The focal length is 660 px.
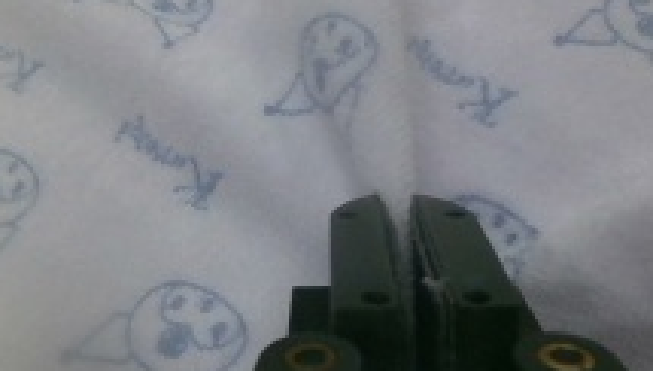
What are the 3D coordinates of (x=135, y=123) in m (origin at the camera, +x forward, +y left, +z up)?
(0.142, 0.041, 0.013)

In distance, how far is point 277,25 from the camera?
0.15 m

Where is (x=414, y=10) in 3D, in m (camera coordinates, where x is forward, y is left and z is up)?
(0.146, -0.019, 0.038)

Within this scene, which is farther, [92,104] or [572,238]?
[92,104]

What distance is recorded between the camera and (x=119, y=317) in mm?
113

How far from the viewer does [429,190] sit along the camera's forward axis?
12.0 cm

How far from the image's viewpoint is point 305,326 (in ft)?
0.27

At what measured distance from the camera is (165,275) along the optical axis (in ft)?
0.38

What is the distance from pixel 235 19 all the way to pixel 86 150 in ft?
0.16

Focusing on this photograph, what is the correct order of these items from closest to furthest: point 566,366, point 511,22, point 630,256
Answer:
point 566,366
point 630,256
point 511,22

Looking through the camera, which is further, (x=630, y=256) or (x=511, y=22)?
(x=511, y=22)

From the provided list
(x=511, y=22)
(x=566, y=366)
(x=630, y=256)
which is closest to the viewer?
(x=566, y=366)

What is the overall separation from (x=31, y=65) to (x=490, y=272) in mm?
128

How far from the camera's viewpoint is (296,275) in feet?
0.37

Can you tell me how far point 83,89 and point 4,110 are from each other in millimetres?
19

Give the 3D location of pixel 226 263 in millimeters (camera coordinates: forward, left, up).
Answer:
(116, 18, -14)

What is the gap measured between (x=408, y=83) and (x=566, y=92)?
1.20 inches

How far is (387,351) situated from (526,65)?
80 millimetres

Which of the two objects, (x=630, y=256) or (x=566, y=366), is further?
(x=630, y=256)

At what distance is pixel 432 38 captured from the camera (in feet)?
0.46

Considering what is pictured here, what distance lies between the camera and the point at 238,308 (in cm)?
11.0

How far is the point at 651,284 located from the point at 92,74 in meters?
0.12

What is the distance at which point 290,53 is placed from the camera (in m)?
0.15
